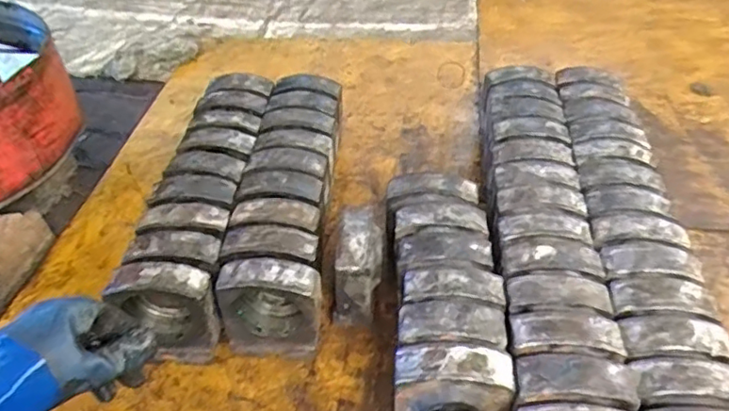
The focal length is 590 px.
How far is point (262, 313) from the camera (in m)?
0.958
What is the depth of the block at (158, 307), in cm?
96.5
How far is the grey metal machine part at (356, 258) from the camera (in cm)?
106.6
